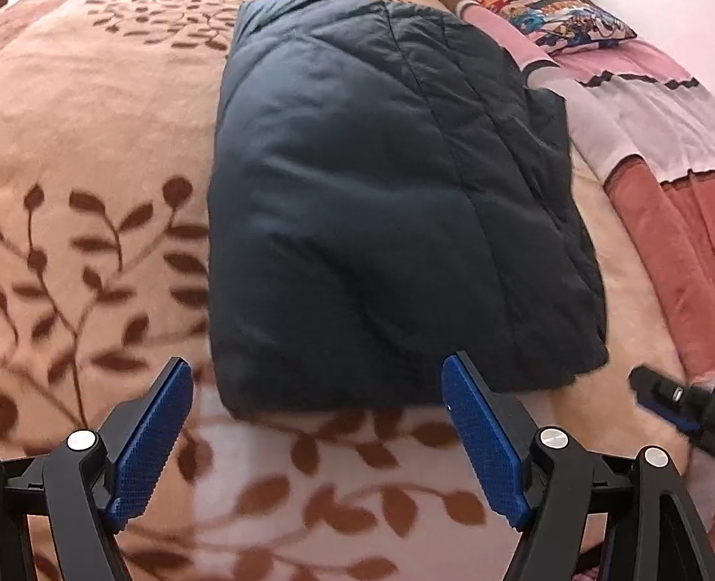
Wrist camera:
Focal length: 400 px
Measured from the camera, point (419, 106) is 19.3 centimeters away.
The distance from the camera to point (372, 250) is 16.0 centimeters.
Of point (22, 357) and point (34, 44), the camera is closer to point (22, 357).
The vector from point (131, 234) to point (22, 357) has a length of 10.7 centimeters.
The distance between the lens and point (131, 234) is 22.2 centimeters.
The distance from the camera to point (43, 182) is 21.0 centimeters.
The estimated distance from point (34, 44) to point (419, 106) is 46.9 centimeters.
